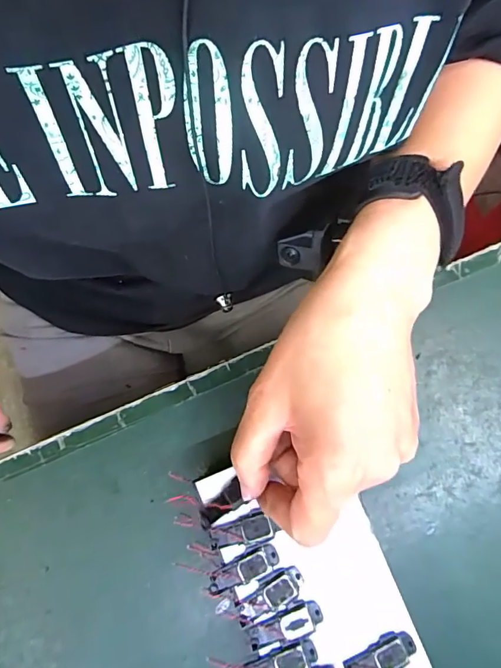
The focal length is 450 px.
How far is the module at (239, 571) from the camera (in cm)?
24.3
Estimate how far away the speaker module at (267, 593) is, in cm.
24.1
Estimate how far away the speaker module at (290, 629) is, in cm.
23.9
